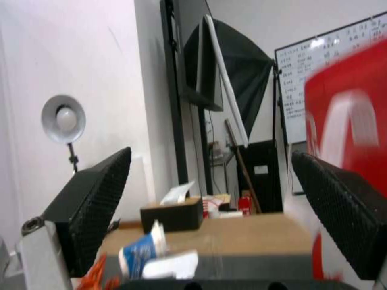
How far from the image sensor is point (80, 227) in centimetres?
7.2

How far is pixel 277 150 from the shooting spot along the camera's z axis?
8.283ft

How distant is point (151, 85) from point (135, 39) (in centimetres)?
15.6

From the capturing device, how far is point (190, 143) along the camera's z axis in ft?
3.92

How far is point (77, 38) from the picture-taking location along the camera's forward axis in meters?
0.94

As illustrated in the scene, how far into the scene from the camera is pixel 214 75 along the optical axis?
4.411 ft

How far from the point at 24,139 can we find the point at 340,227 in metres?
1.42

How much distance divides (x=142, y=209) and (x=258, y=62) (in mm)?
1039

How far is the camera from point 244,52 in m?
1.28

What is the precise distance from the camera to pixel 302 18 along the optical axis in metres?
2.31

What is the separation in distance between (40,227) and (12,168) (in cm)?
143.9

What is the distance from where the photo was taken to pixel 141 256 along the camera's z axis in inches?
19.38

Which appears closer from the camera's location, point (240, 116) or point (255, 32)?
point (240, 116)

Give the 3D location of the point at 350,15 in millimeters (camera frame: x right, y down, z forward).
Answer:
(1754, -1078, 2149)

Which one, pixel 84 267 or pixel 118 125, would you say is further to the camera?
pixel 118 125

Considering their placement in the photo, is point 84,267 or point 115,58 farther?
point 115,58

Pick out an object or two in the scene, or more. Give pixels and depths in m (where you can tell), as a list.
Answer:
- blue-white paper cup (141,249): 0.499 m
- red-and-white takeout bag (351,104)

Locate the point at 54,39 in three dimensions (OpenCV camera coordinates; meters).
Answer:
(-0.709, -0.404, 0.991)
